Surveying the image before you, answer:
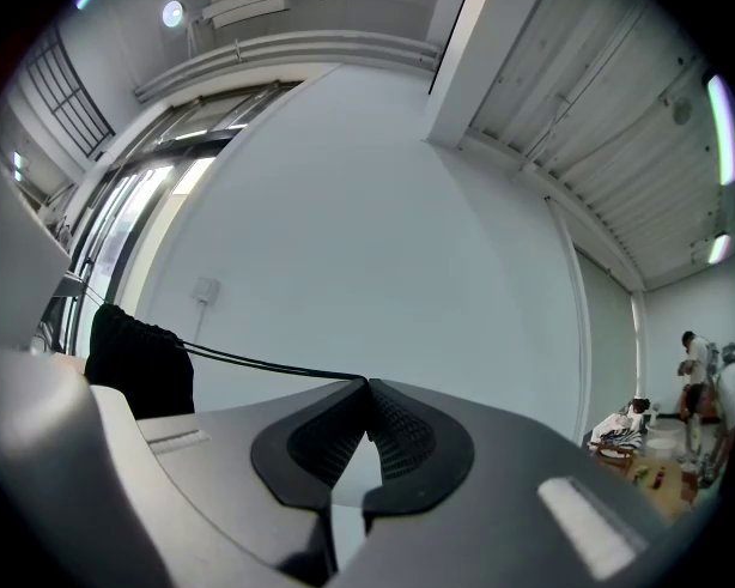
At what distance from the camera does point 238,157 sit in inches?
27.94

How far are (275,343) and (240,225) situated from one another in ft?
1.615

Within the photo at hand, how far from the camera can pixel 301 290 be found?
1.871ft

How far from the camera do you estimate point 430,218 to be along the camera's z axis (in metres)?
0.722

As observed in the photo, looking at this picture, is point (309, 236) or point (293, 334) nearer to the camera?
point (293, 334)

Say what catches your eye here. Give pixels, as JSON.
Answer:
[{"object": "person", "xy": [698, 374]}, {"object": "bag", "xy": [137, 361]}]

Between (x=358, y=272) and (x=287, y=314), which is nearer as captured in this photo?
(x=287, y=314)

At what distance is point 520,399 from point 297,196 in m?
1.271

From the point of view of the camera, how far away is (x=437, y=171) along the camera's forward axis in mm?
826

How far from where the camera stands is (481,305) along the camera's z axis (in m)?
0.646

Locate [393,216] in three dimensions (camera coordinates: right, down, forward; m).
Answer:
(0.106, -0.318, 0.697)

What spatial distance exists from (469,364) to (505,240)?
0.655 meters

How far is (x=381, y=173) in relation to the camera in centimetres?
76.2

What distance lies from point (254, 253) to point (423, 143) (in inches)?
44.99

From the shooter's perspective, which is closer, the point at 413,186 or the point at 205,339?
the point at 205,339

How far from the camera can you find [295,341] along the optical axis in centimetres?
52.4

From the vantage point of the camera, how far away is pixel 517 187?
3.123 feet

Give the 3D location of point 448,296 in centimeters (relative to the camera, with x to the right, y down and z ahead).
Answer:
(29.9, 0.9, 63.5)
